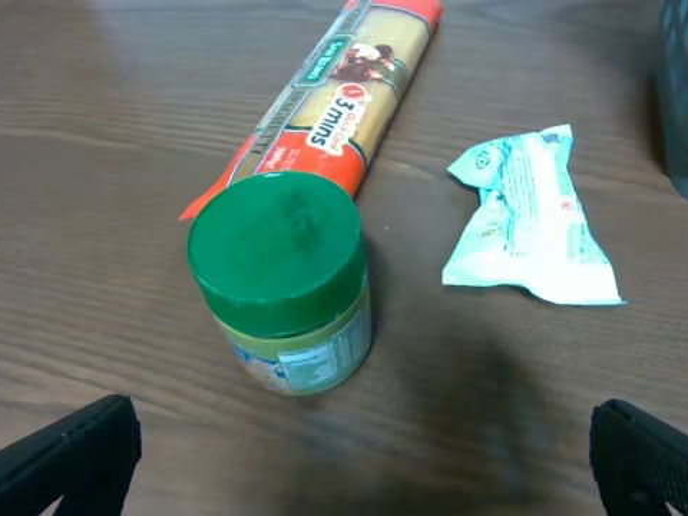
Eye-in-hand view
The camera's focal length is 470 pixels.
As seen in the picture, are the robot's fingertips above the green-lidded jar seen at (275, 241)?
No.
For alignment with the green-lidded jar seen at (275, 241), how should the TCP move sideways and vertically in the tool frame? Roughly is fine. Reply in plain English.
3 centimeters to the left and 0 centimeters up, roughly.
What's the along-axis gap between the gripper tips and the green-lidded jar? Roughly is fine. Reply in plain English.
Around 8 centimeters forward.
